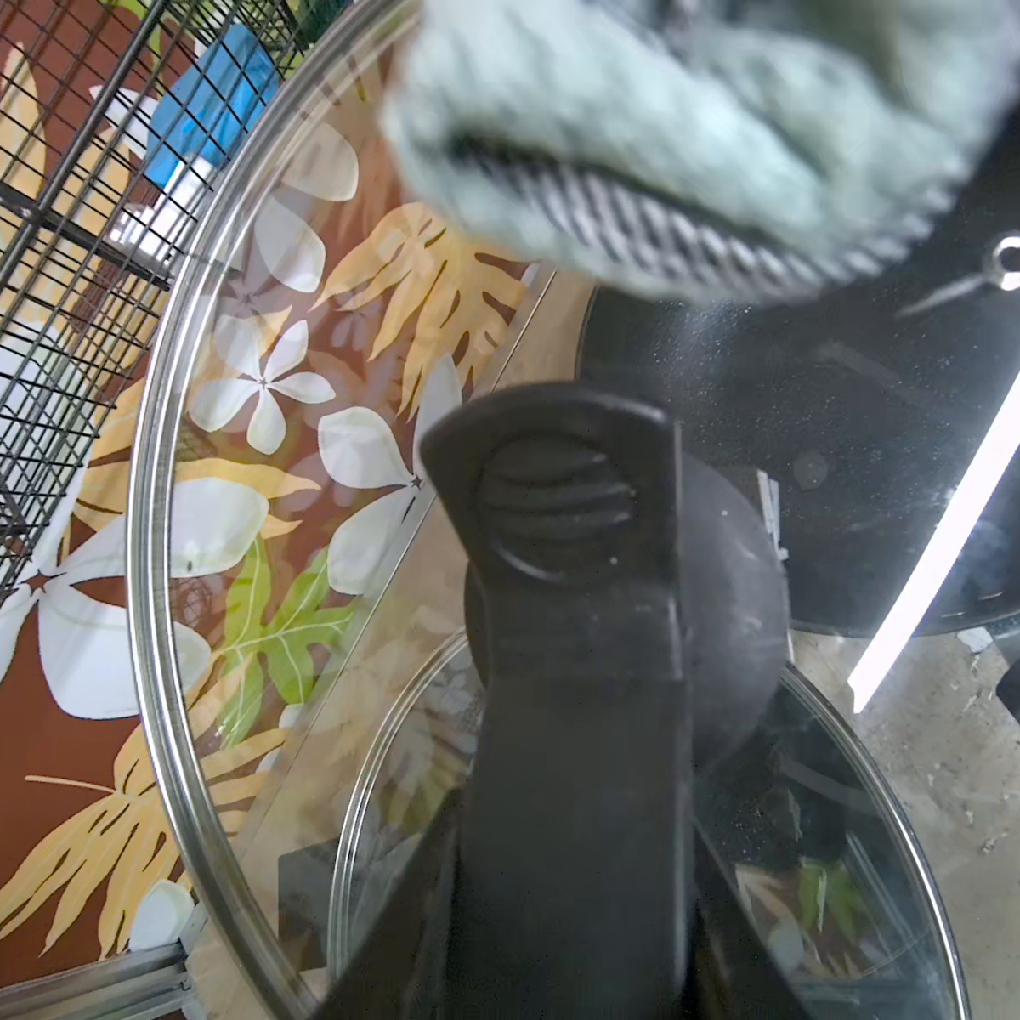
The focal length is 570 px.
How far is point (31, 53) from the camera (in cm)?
27.6
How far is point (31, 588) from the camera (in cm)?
35.4
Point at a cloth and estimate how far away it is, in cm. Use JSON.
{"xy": [803, 118], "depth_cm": 6.1}
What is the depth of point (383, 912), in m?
0.068
